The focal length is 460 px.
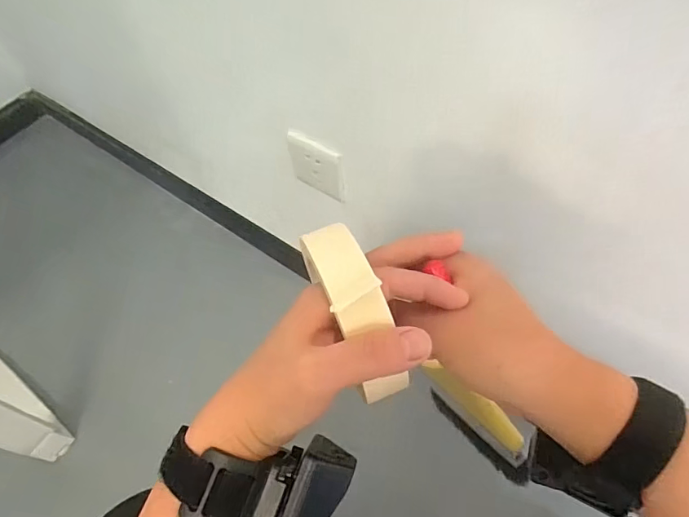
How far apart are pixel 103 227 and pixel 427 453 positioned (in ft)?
2.828

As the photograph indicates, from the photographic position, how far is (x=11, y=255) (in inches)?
41.06

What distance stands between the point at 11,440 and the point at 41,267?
0.505 m

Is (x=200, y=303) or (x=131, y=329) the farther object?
(x=200, y=303)

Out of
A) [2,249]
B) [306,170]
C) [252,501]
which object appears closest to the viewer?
[252,501]

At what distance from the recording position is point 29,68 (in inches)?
48.74

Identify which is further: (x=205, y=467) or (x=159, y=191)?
(x=159, y=191)

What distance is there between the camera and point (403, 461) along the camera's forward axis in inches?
27.81

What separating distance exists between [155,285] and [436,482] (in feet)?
2.314

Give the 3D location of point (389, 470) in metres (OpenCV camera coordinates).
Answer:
(0.070, 0.324, 0.703)

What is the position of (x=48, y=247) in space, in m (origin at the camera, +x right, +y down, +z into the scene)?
(-0.699, -0.026, 1.090)

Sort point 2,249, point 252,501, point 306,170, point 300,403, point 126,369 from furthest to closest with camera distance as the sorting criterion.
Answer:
point 2,249 > point 126,369 > point 306,170 > point 252,501 > point 300,403

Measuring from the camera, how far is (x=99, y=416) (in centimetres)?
87.2

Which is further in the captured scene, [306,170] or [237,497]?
[306,170]

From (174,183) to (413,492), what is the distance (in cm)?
80.5

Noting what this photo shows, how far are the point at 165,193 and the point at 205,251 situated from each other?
0.524 ft

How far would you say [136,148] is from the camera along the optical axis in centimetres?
104.4

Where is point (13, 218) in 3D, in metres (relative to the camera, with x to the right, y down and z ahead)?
(-0.766, -0.094, 1.069)

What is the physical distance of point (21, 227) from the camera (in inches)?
42.37

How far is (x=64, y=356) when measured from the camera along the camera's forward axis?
41.02 inches

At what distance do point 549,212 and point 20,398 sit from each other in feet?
2.876

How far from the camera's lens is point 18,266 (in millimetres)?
1043

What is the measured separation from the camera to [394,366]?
8.46 inches
